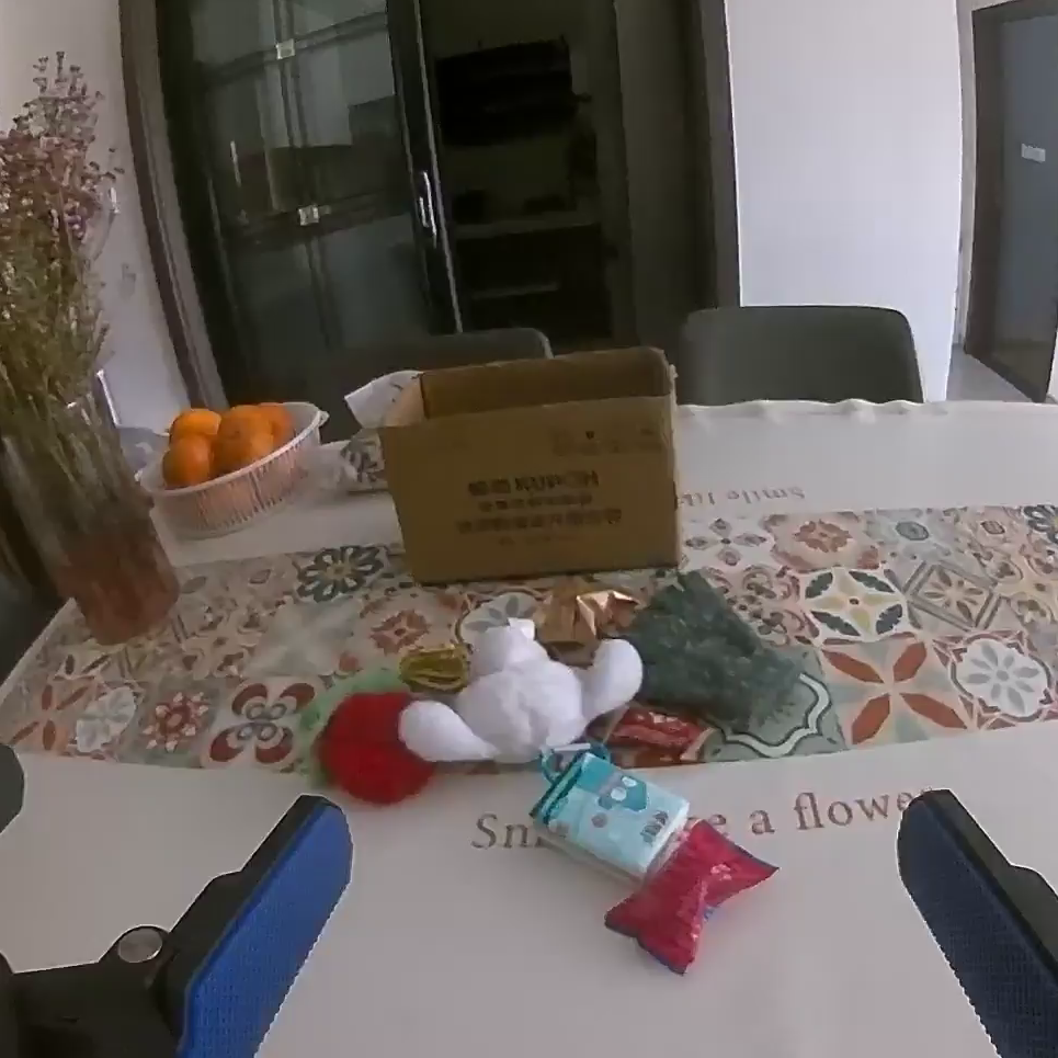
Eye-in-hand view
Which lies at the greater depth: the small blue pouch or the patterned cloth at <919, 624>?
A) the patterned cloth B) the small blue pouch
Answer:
A)
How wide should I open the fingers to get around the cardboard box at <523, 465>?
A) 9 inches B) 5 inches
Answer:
A)
